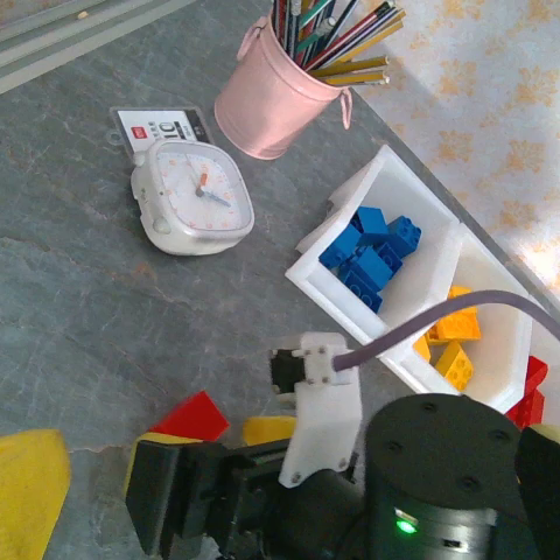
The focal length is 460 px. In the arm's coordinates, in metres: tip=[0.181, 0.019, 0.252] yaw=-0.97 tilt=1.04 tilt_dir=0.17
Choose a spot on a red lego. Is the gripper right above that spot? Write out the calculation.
Red lego: pixel (197, 419)
Where the gripper would land: (63, 487)
Error right in the image ≈ 0.071 m
Error up in the image ≈ 0.042 m
Image right, in the arm's axes = (cos(yaw), sin(yaw)) = (cos(-0.97), sin(-0.97)) = (0.565, -0.825)
Image up, in the arm's axes = (-sin(yaw), cos(yaw)) = (0.825, 0.565)
Move = error right * image right + error up * image up = 0.071 * (0.565, -0.825) + 0.042 * (0.825, 0.565) = (0.075, -0.035) m
Target = tip + move = (0.181, 0.019) + (0.075, -0.035) = (0.256, -0.016) m
Length of the move = sqrt(0.075^2 + (-0.035)^2) = 0.083 m
Lined up (within 0.02 m)? 0.083 >= 0.02, so no
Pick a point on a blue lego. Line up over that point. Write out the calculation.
Blue lego: pixel (404, 236)
Where the gripper would land: (63, 487)
Error right in the image ≈ 0.290 m
Error up in the image ≈ 0.251 m
Image right, in the arm's axes = (cos(yaw), sin(yaw)) = (cos(-0.97), sin(-0.97)) = (0.565, -0.825)
Image up, in the arm's axes = (-sin(yaw), cos(yaw)) = (0.825, 0.565)
Move = error right * image right + error up * image up = 0.290 * (0.565, -0.825) + 0.251 * (0.825, 0.565) = (0.371, -0.097) m
Target = tip + move = (0.181, 0.019) + (0.371, -0.097) = (0.552, -0.078) m
Length of the move = sqrt(0.371^2 + (-0.097)^2) = 0.383 m
Already lined up (within 0.02 m)? 0.383 >= 0.02, so no
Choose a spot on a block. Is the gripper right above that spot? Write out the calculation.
Block: pixel (454, 366)
Where the gripper would land: (63, 487)
Error right in the image ≈ 0.346 m
Error up in the image ≈ 0.116 m
Image right, in the arm's axes = (cos(yaw), sin(yaw)) = (cos(-0.97), sin(-0.97)) = (0.565, -0.825)
Image up, in the arm's axes = (-sin(yaw), cos(yaw)) = (0.825, 0.565)
Move = error right * image right + error up * image up = 0.346 * (0.565, -0.825) + 0.116 * (0.825, 0.565) = (0.291, -0.220) m
Target = tip + move = (0.181, 0.019) + (0.291, -0.220) = (0.472, -0.201) m
Length of the move = sqrt(0.291^2 + (-0.220)^2) = 0.365 m
Lined up (within 0.02 m)? 0.365 >= 0.02, so no
